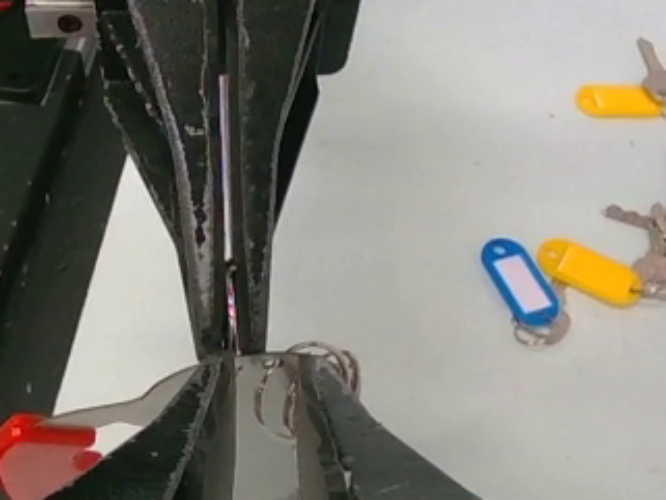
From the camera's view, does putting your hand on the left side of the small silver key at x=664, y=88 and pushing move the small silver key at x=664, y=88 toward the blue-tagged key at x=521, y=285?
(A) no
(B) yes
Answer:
(A) no
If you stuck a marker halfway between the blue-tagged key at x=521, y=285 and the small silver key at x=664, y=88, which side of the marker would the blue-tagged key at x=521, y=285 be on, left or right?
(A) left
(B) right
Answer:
(A) left
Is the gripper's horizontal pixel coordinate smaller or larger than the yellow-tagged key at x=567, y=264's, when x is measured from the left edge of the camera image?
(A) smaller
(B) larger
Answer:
(A) smaller
